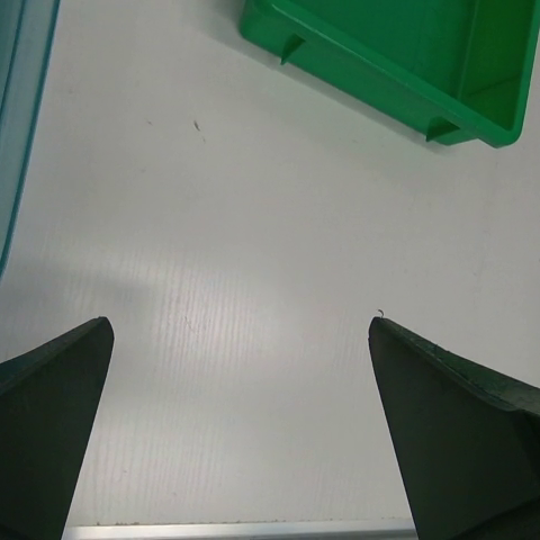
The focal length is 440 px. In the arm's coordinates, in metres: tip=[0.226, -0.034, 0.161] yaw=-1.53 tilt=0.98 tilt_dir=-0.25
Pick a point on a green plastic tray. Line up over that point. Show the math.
Green plastic tray: pixel (444, 66)
Spot straight below the gripper: (134, 313)
Gap right in the picture ≈ 0.279 m
Gap up in the picture ≈ 0.221 m
Picture right, in the arm's axes = (cos(yaw), sin(yaw)) = (cos(-1.53), sin(-1.53)) = (0.041, -0.999)
Picture up, in the arm's axes = (-sin(yaw), cos(yaw)) = (0.999, 0.041)
Move = gap right × picture right + gap up × picture up = 0.279 × (0.041, -0.999) + 0.221 × (0.999, 0.041) = (0.232, -0.270) m
Target = tip + move = (0.226, -0.034) + (0.232, -0.270) = (0.458, -0.304) m
Length of the move = √(0.232² + (-0.270)²) = 0.356 m
Lined up already (within 0.02 m)? 0.356 ≥ 0.02, so no
